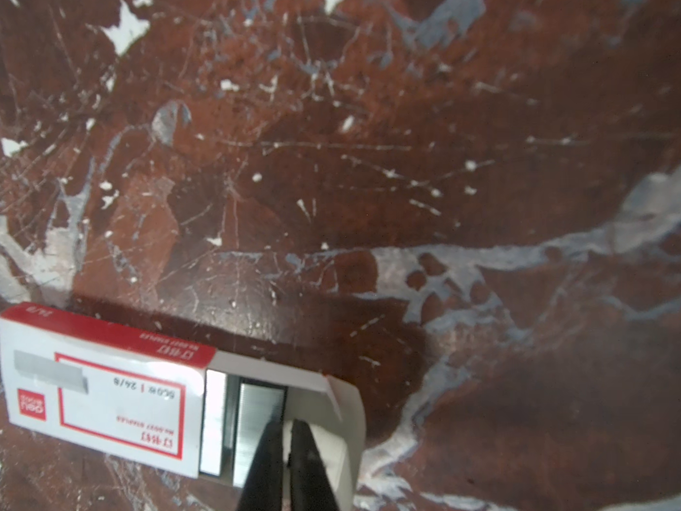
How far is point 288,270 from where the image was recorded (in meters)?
0.091

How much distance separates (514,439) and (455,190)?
6.9 cm

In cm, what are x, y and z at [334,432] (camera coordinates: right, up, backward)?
(-0.3, -4.5, -9.1)

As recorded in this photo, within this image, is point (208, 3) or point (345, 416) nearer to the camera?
point (208, 3)

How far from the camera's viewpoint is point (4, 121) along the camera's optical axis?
0.080m

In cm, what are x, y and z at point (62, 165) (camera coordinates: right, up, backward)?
(-8.2, 2.5, -8.3)

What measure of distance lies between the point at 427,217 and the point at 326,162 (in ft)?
0.092

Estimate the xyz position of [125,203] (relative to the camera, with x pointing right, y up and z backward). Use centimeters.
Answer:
(-6.3, 1.4, -8.6)

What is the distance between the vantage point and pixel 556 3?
0.243ft

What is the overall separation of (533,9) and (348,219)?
5.5 cm

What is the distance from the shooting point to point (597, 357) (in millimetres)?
96

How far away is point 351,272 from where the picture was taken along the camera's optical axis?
91mm

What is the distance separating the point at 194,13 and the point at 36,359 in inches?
4.15

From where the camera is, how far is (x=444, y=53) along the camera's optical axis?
7.6cm

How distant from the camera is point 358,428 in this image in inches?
3.90

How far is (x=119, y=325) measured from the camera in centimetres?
9.4

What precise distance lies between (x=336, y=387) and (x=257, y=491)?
34mm

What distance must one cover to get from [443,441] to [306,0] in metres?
0.115

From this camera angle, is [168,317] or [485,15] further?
[168,317]

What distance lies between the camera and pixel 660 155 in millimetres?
82
